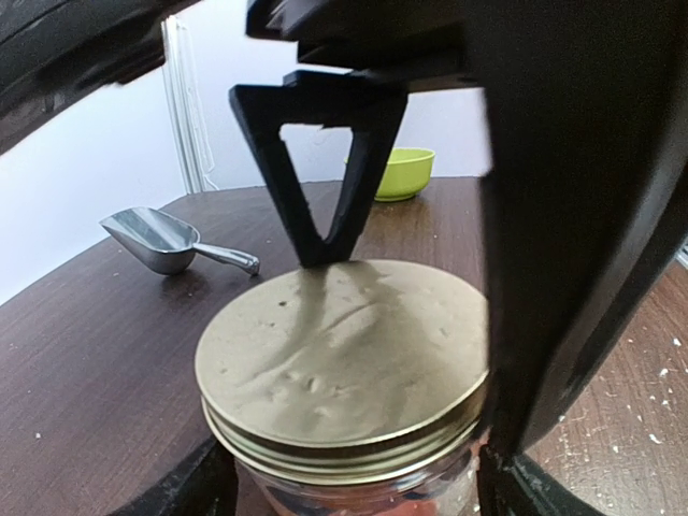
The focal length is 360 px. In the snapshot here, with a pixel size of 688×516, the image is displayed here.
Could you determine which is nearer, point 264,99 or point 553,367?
point 553,367

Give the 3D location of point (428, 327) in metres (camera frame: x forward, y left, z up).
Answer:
(0.084, -0.018, -0.014)

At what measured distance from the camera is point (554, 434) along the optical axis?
122 millimetres

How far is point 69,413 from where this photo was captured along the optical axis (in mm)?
151

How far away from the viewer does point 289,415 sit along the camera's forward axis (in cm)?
6.3

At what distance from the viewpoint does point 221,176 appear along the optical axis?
27.93 inches

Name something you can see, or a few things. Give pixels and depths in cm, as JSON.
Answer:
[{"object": "metal scoop", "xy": [161, 239], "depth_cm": 31.4}, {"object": "round gold lid", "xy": [344, 360], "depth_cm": 7.7}]

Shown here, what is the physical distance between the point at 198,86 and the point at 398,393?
0.767 metres

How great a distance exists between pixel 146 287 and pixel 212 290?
3.04 inches

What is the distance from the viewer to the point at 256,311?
0.330ft

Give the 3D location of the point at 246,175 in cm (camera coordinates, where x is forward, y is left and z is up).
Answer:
(69.4, 21.5, 18.9)

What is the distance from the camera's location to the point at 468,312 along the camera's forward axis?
0.088m

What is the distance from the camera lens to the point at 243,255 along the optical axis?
11.26 inches

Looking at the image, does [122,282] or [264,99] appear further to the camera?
[122,282]

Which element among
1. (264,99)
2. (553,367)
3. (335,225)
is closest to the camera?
(553,367)

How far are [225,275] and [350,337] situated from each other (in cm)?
22.9

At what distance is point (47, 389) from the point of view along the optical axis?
0.168m

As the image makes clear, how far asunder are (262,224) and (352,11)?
1.179 ft
